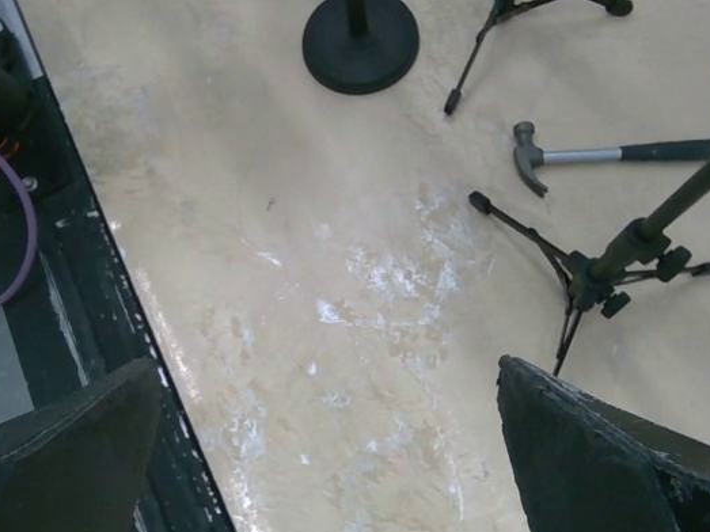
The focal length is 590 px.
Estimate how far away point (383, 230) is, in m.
0.504
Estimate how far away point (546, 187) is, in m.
0.483
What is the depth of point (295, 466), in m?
0.459
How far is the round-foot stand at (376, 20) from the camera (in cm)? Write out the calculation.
Actual span: about 9.6 cm
Endpoints: (321, 5), (418, 32)
Apparent span = sqrt((418 - 321)^2 + (32 - 5)^2) = 101 px
Depth = focal length * actual span / apparent span = 590 * 9.6 / 101 = 56.1 cm
